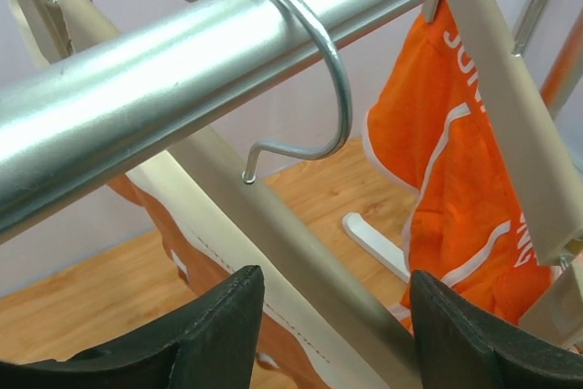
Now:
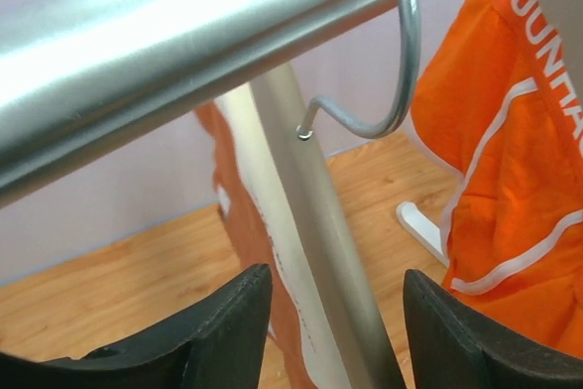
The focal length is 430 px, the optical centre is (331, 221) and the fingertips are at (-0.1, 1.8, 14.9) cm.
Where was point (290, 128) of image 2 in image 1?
[233, 175]
